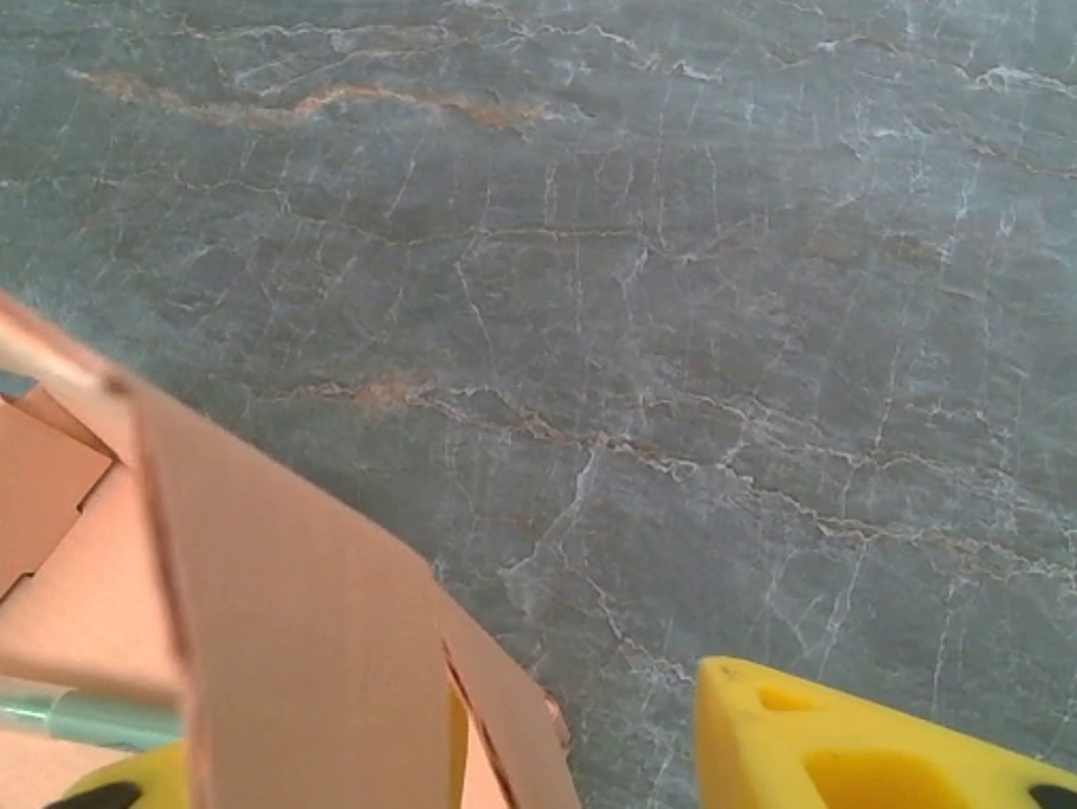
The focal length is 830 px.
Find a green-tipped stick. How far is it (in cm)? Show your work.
Position in the image: (22, 707)
Opposite edges: (40, 736), (48, 684)
Apparent span = sqrt((48 - 40)^2 + (736 - 684)^2) = 53 px
Actual span ≈ 1.2 cm
Distance = focal length * actual span / apparent span = 830 * 1.2 / 53 = 18.8 cm
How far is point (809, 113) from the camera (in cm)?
25.5
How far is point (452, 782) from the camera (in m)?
0.084
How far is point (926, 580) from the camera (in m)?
0.197
